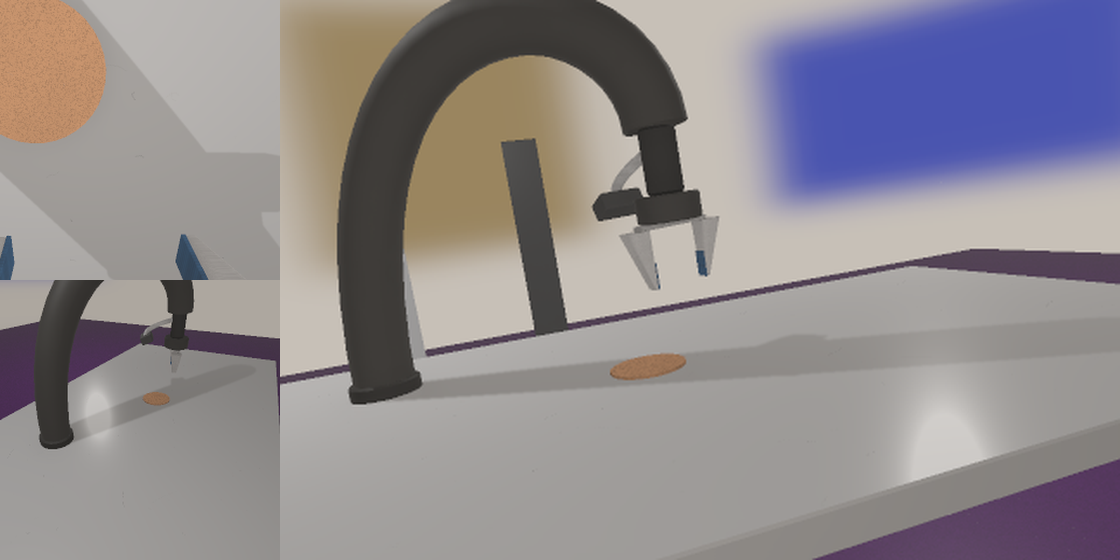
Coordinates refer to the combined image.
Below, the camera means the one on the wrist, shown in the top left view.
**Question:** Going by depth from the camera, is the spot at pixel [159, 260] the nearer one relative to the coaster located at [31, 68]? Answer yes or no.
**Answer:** No

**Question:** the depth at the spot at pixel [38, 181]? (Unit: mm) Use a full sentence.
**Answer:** The spot at pixel [38, 181] sits 216 mm from the camera.

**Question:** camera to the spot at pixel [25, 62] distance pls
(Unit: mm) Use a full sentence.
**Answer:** The depth of the spot at pixel [25, 62] is 177 mm.

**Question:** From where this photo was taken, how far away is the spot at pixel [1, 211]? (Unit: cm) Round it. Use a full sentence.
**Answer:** From the viewpoint of this photo, the spot at pixel [1, 211] is 22 cm away.

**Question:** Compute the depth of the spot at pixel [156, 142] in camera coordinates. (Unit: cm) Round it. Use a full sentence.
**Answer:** The estimated depth of the spot at pixel [156, 142] from the camera is 23 cm.

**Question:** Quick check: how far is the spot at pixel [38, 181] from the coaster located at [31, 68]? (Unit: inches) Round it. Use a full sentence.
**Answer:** The spot at pixel [38, 181] and the coaster located at [31, 68] are 4 in apart.

